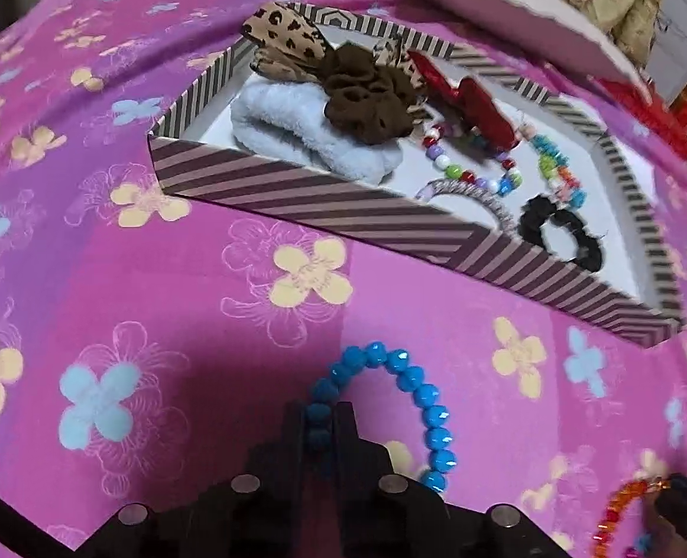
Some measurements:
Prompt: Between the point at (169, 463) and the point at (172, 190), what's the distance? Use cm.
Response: They're about 12.5 cm apart.

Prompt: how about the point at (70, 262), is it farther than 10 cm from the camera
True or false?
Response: true

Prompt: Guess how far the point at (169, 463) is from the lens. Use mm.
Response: The point at (169, 463) sits about 107 mm away.

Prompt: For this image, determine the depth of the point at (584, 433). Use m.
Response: It's 0.149 m away.

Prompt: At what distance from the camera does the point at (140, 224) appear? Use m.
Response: Roughly 0.153 m from the viewpoint.

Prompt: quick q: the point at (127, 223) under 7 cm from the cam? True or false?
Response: false

